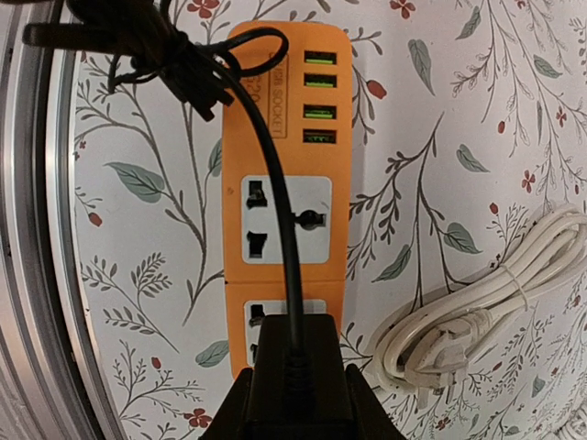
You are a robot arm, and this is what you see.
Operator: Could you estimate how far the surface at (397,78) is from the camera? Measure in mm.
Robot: 143mm
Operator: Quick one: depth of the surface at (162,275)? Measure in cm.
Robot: 14.7cm
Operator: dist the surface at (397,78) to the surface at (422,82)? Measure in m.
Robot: 0.015m
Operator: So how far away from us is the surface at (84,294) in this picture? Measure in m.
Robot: 0.145m
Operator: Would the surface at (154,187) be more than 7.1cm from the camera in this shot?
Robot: yes
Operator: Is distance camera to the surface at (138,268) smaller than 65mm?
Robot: no
